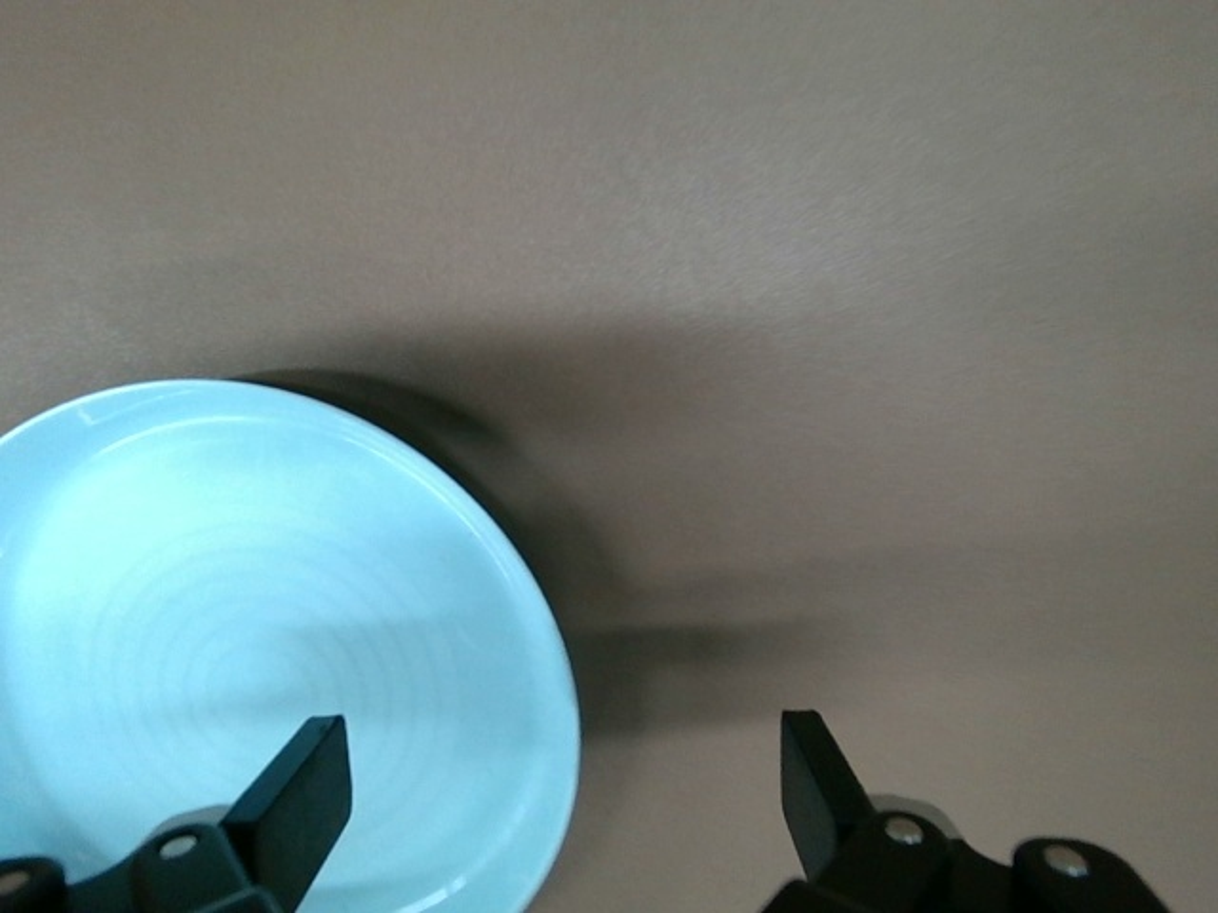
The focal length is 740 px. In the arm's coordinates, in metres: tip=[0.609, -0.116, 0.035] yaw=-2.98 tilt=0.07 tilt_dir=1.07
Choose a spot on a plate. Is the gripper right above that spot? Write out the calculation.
Plate: pixel (235, 562)
Where the gripper would land: (581, 642)
Gap right in the picture ≈ -0.097 m
Gap up in the picture ≈ 0.025 m
Picture right, in the arm's axes = (cos(yaw), sin(yaw)) = (cos(-2.98), sin(-2.98)) = (-0.987, -0.161)
Picture up, in the arm's axes = (-sin(yaw), cos(yaw)) = (0.161, -0.987)
Move = gap right × picture right + gap up × picture up = -0.097 × (-0.987, -0.161) + 0.025 × (0.161, -0.987) = (0.100, -0.009) m
Target = tip + move = (0.609, -0.116) + (0.100, -0.009) = (0.709, -0.125) m
Distance to move = √(0.100² + (-0.009)²) = 0.100 m
Lined up (within 0.02 m)? 0.100 ≥ 0.02, so no
